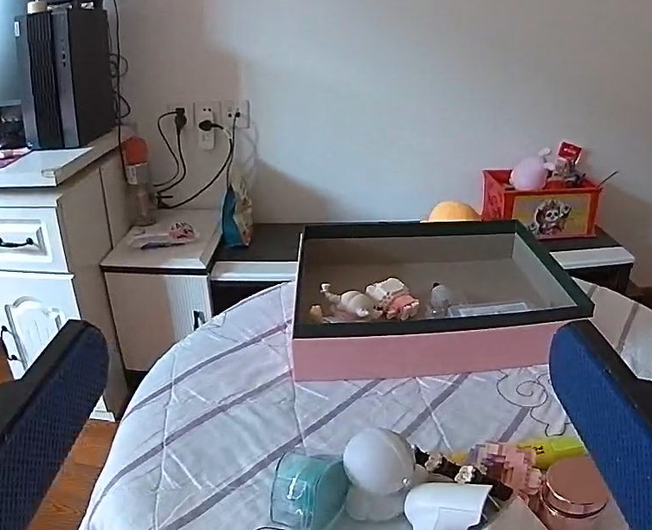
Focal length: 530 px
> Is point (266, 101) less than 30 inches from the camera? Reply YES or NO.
NO.
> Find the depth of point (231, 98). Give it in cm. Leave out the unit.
155.0
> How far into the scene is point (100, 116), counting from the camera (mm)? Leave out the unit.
1388
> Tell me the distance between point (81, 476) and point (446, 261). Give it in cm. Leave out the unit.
109.0
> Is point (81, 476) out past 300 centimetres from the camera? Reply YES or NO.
NO.
